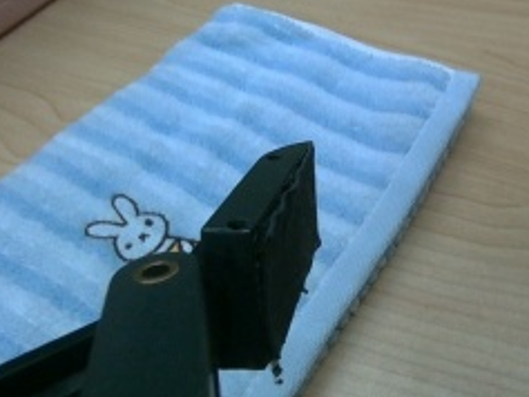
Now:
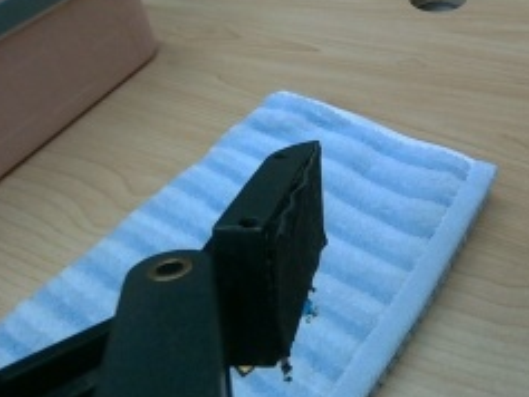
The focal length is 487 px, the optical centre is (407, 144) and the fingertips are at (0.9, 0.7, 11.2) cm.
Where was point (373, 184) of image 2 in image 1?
[340, 99]
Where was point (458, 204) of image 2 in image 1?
[437, 116]
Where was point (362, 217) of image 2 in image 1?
[329, 134]
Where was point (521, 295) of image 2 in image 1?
[508, 215]
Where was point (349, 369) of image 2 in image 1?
[315, 296]
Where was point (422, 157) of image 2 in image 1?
[396, 69]
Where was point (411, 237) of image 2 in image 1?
[385, 154]
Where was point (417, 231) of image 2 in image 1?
[391, 147]
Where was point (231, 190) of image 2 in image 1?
[175, 111]
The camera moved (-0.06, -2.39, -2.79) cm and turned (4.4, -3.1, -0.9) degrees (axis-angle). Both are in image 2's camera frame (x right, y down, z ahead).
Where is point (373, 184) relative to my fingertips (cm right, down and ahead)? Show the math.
Same point in image 1: (340, 99)
Lens distortion: small
Without the rotation = (340, 99) rotated by (-4.4, 3.1, 0.9) degrees = (367, 136)
Shift in y = 136 - 184 = -48 px
Pixels from centre = 136 - 144 = -8 px
Depth = (focal length * move down - pixels from centre * move ahead) / shift = (487 * (-2.39) - (-8) * (-2.79)) / (-48) = (-1163.93 - 22.32) / (-48) = -1186.25 / (-48) = 24.7 cm
Right of the camera = (x - centre x) * depth / focal length = (373 - 407) * 24.7 / 487 = -1.7 cm
Down from the camera = (y - centre y) * depth / focal length = (184 - 144) * 24.7 / 487 = 2.0 cm
From the fingertips = (right, down, depth) - fingertips = (-1.7, 2.0, 24.7) - (0.9, 0.7, 11.2) = (-2.6, 1.3, 13.5) cm
Would closing now pinch that exact spot? no
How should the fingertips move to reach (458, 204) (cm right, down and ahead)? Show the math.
Same point in image 1: (437, 116)
Lens distortion: small
Without the rotation = (437, 116) rotated by (-4.4, 3.1, 0.9) degrees = (464, 154)
Shift in y = 154 - 204 = -50 px
Pixels from centre = 154 - 144 = 10 px
Depth = (focal length * move down - pixels from centre * move ahead) / shift = (487 * (-2.39) - 10 * (-2.79)) / (-50) = (-1163.93 - (-27.9)) / (-50) = -1136.03 / (-50) = 22.7 cm
Right of the camera = (x - centre x) * depth / focal length = (458 - 407) * 22.7 / 487 = 2.4 cm
Down from the camera = (y - centre y) * depth / focal length = (204 - 144) * 22.7 / 487 = 2.8 cm
From the fingertips = (right, down, depth) - fingertips = (2.4, 2.8, 22.7) - (0.9, 0.7, 11.2) = (1.5, 2.1, 11.5) cm
Would closing now pinch that exact spot? no
